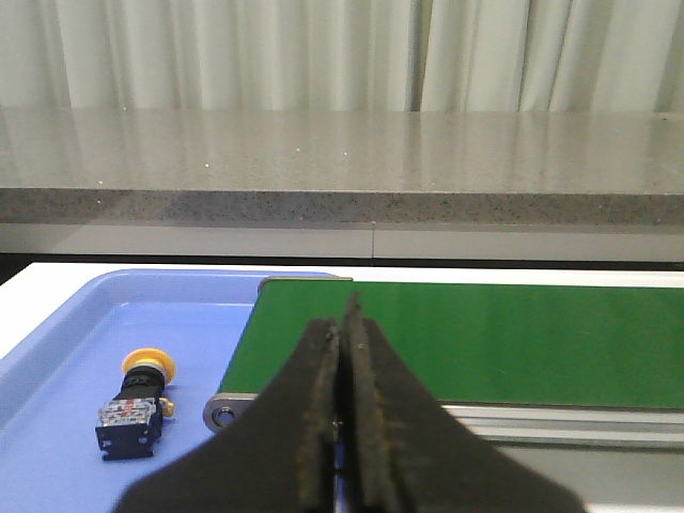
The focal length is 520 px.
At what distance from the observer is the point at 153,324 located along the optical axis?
0.49 metres

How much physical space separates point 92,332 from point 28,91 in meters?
0.91

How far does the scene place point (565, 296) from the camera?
0.41m

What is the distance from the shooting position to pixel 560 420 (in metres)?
0.30

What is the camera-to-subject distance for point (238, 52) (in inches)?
45.12

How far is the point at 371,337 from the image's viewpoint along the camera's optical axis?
107 millimetres

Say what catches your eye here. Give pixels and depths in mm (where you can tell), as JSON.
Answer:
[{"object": "green conveyor belt", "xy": [481, 342], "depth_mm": 356}, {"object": "blue tray", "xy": [64, 354], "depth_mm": 445}, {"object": "button", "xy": [137, 399], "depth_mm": 354}, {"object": "grey counter", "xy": [342, 160]}]

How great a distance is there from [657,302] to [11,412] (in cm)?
48.5

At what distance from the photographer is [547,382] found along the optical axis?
31.6cm

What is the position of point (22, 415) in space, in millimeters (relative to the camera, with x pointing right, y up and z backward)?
(-232, -132, -382)

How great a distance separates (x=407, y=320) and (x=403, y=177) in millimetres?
293

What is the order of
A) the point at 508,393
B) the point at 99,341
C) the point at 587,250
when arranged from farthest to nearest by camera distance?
the point at 587,250 → the point at 99,341 → the point at 508,393

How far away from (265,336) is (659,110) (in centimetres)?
113.0

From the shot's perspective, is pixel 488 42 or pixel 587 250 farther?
pixel 488 42

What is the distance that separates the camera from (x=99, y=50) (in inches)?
44.18

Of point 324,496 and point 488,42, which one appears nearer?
point 324,496

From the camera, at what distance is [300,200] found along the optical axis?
0.59 m

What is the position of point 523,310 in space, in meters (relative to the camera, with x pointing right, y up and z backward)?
(0.135, -0.058, -0.396)
